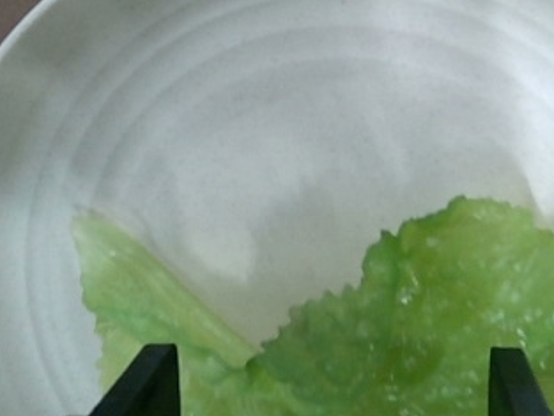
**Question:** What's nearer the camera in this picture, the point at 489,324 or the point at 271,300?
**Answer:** point at 489,324

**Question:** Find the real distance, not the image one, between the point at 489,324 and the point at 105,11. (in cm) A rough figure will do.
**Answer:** 12

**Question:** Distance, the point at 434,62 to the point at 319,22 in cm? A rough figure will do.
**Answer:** 3

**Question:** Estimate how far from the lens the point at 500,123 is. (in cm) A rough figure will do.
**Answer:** 17

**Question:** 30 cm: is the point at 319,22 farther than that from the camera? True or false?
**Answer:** False.

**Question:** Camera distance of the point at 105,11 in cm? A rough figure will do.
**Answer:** 17

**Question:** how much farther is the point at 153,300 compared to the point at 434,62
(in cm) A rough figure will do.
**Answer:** 3

